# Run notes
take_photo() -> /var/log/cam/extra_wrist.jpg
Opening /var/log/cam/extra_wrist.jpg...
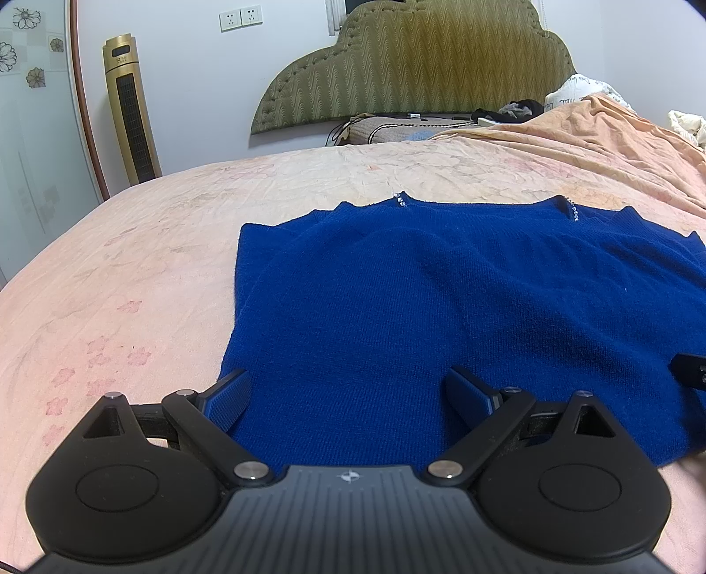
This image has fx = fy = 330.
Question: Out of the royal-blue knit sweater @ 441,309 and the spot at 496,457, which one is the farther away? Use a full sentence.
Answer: Measured from the camera, the farther of the royal-blue knit sweater @ 441,309 and the spot at 496,457 is the royal-blue knit sweater @ 441,309.

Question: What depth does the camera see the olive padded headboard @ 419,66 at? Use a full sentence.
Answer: The camera depth at the olive padded headboard @ 419,66 is 46.4 inches.

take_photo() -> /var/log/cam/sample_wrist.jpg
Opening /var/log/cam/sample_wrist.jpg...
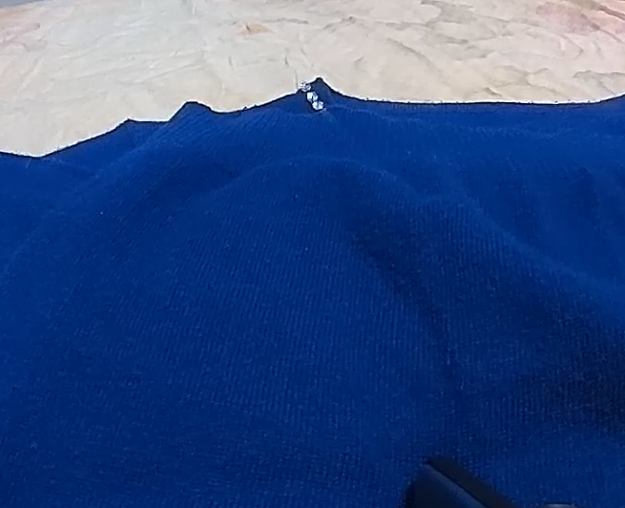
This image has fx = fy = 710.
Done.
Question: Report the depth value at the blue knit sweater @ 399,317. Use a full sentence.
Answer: The estimated depth of the blue knit sweater @ 399,317 from the camera is 6.9 inches.

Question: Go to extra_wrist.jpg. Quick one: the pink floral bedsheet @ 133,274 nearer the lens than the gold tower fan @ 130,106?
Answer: yes

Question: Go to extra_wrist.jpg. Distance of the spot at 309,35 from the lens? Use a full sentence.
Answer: Along the camera's viewing axis, the spot at 309,35 is 41.3 inches out.

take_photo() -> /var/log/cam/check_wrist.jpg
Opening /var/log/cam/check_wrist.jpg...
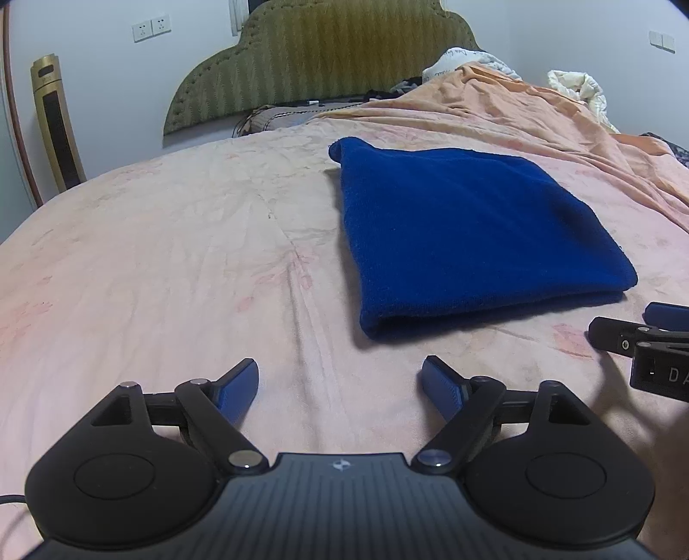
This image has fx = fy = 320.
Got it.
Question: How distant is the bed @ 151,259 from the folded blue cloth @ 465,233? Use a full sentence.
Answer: The direct distance between the folded blue cloth @ 465,233 and the bed @ 151,259 works out to 10.6 inches.

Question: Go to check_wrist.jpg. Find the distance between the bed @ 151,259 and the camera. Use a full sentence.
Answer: From where the picture was taken, the bed @ 151,259 is about 10.3 inches away.

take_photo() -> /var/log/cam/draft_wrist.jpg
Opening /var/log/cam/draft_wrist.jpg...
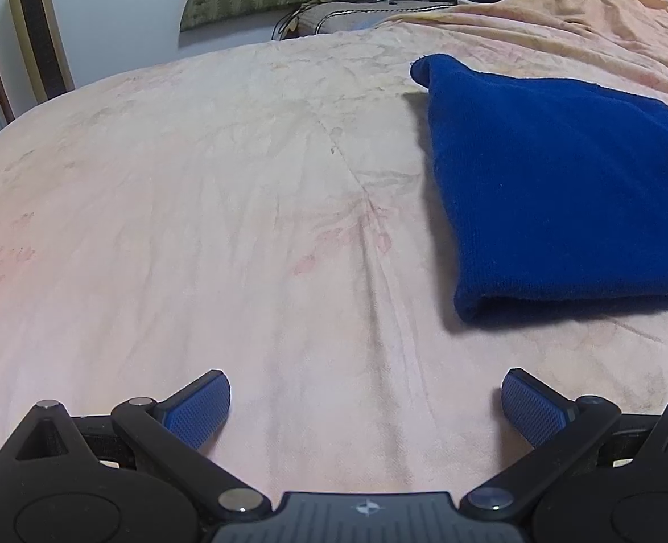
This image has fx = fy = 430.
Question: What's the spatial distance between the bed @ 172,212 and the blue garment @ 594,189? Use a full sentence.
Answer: The blue garment @ 594,189 lies at a distance from the bed @ 172,212 of about 10.4 inches.

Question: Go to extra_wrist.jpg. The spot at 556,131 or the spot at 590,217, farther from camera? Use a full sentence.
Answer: Comparing how far the spot at 556,131 and the spot at 590,217 are from the camera, the farther is the spot at 556,131.

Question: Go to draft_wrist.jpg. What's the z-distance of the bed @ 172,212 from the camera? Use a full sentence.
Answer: The range from the camera to the bed @ 172,212 is 10.9 inches.

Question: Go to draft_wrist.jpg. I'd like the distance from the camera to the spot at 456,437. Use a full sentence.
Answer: In camera coordinates, the spot at 456,437 has a depth of 5.5 inches.

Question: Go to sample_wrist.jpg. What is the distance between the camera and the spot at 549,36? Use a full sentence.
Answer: The camera is separated from the spot at 549,36 by 17.6 inches.

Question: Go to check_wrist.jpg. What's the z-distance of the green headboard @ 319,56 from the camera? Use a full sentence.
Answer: From the lens, the green headboard @ 319,56 is about 48.5 inches away.

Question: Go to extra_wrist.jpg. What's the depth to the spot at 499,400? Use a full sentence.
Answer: The spot at 499,400 appears at a camera distance of 3.6 inches.

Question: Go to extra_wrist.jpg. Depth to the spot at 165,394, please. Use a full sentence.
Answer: The camera is separated from the spot at 165,394 by 5.9 inches.

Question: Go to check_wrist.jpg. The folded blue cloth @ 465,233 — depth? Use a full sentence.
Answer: The camera is separated from the folded blue cloth @ 465,233 by 8.0 inches.

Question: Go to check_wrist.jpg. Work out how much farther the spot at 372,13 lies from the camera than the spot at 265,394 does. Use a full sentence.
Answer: The depth of the spot at 372,13 exceeds that of the spot at 265,394 by 40.1 inches.

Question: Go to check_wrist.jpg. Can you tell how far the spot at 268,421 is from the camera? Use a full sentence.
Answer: The camera depth at the spot at 268,421 is 5.5 inches.

